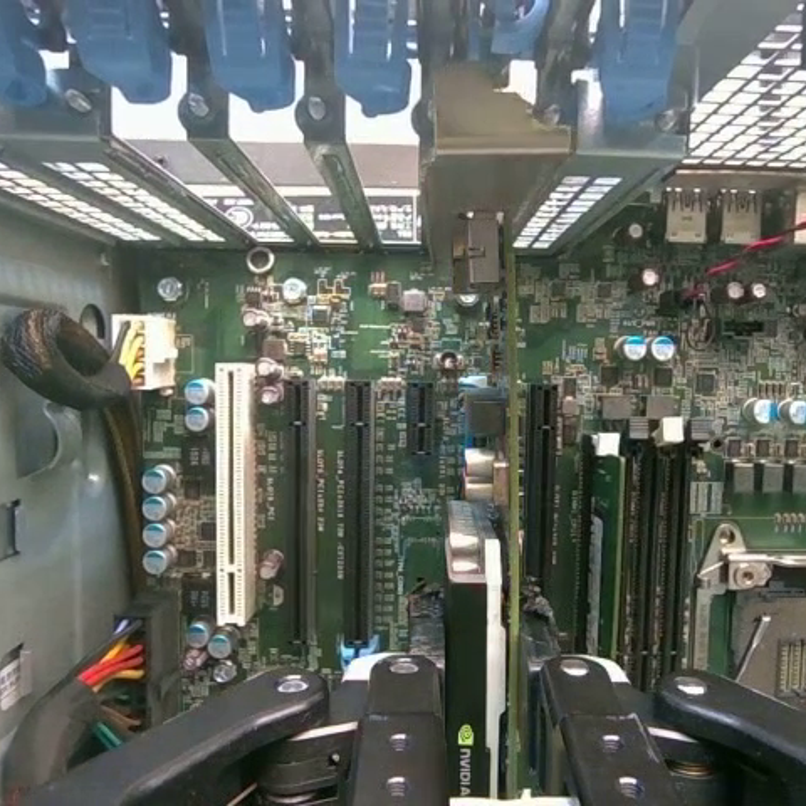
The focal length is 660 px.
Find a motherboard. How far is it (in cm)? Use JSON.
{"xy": [397, 321], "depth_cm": 22.5}
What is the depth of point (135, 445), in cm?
22.0
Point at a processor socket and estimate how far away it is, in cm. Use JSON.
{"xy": [798, 630], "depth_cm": 23.3}
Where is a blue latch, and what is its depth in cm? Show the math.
Location: (370, 51)
Edge pixels: (336, 58), (408, 58)
Size in the image = 408 − 336 = 72 px
True size ≈ 1.1 cm
Depth = focal length × true size ÷ size in the image = 660 × 1.1 ÷ 72 = 10.1 cm
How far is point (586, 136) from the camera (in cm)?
11.6
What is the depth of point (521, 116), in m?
0.12
